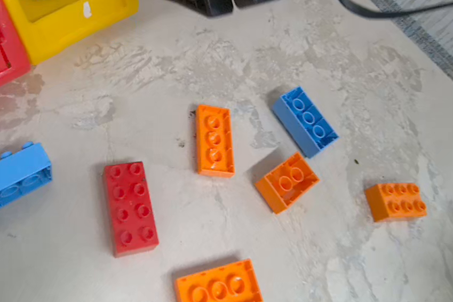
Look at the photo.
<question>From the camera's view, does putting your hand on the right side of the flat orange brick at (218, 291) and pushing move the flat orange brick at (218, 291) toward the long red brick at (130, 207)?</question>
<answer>yes</answer>
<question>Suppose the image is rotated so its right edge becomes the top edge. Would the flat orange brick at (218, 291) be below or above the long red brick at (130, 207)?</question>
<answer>above</answer>
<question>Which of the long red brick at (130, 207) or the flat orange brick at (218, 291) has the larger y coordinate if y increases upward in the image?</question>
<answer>the long red brick</answer>
